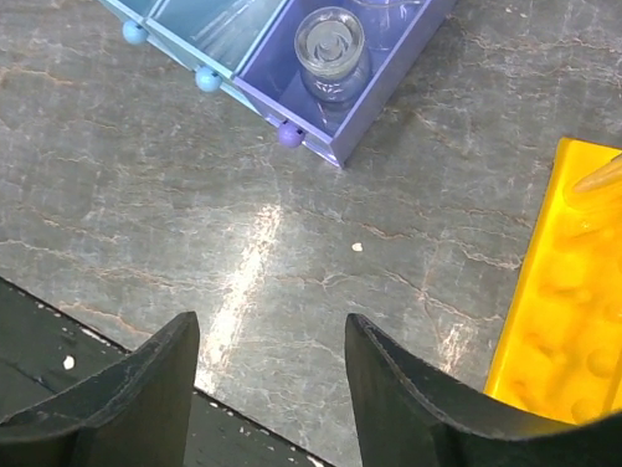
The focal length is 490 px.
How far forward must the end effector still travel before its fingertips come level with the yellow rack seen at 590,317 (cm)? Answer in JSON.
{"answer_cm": 8.1}
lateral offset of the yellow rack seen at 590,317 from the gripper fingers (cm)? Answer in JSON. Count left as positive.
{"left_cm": -19.5}
